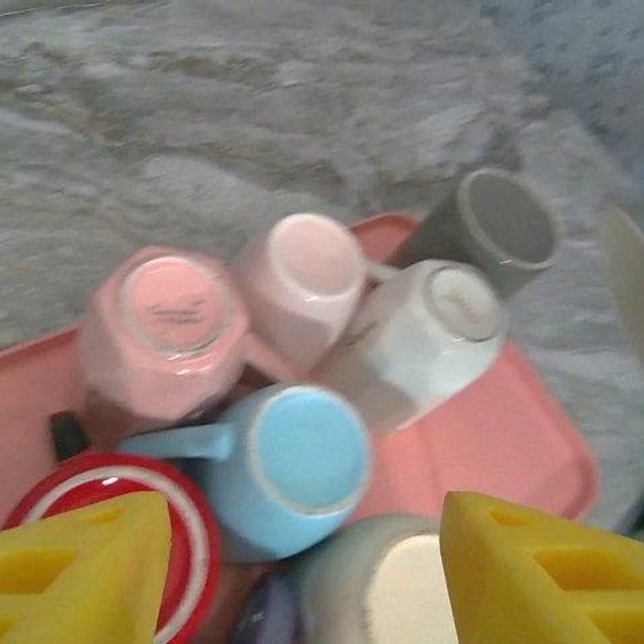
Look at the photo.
**If this image is rotated 90 degrees counterclockwise, would the handle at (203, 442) end up above or below the gripper?**
Below.

**After mirroring the image top-to-bottom, on which side of the gripper, left or right, would the handle sit?**
Left.

